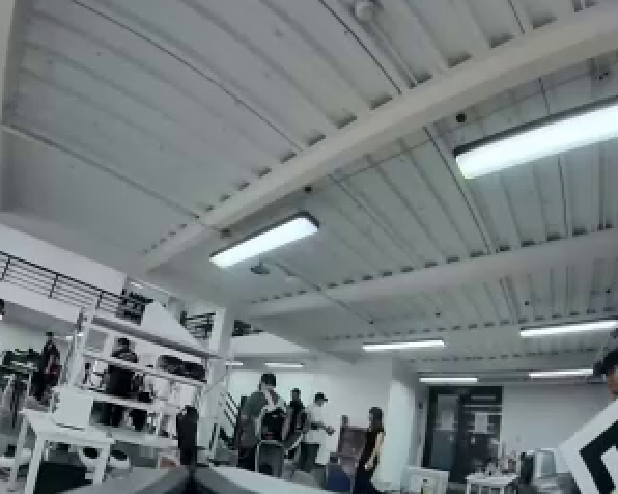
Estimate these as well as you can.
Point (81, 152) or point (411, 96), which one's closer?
Depth-wise, of point (411, 96) and point (81, 152), the nearer is point (411, 96).
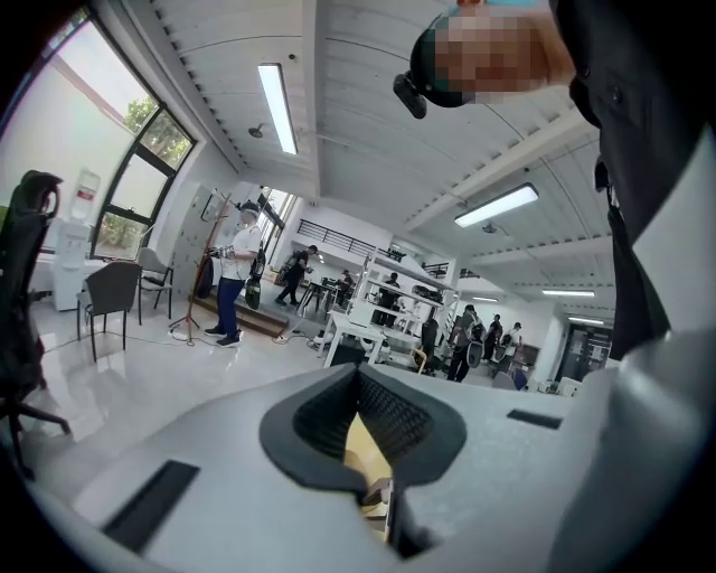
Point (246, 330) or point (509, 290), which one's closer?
Depth-wise, of point (509, 290) and point (246, 330), the nearer is point (246, 330).
